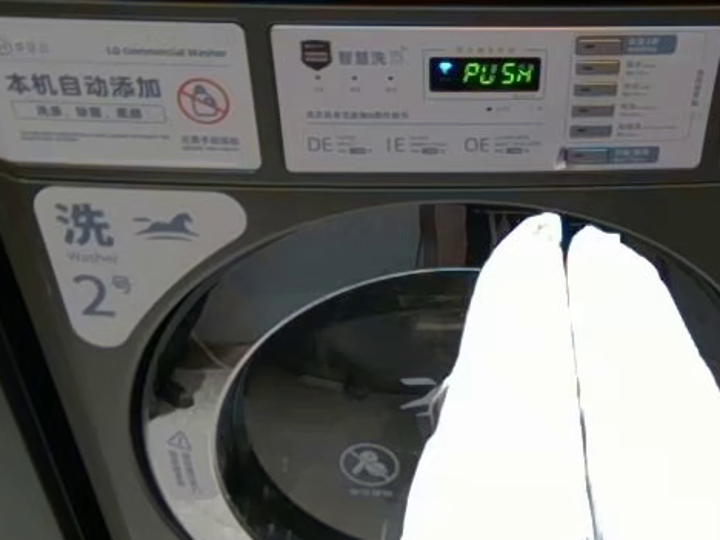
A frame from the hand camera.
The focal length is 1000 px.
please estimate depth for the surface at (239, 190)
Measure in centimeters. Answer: 70.5 cm, roughly.
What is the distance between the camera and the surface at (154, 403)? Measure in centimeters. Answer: That's 85.4 cm.
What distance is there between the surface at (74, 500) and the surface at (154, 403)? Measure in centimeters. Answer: Close to 26.1 cm.
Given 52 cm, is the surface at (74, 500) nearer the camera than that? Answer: No.
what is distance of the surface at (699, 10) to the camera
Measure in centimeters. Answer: Around 60.5 cm.
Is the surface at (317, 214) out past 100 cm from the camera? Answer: No.
